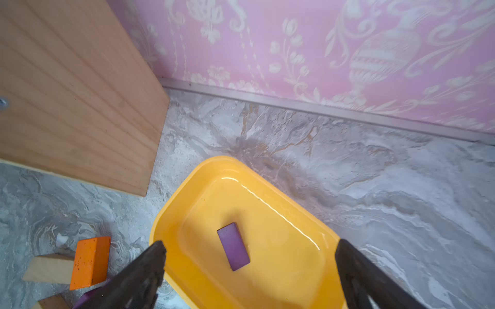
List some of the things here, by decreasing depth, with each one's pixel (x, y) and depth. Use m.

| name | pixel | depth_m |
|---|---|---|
| yellow plastic tray | [292, 265] | 0.264 |
| purple block | [229, 235] | 0.261 |
| natural wooden block | [52, 268] | 0.260 |
| orange block | [90, 268] | 0.247 |

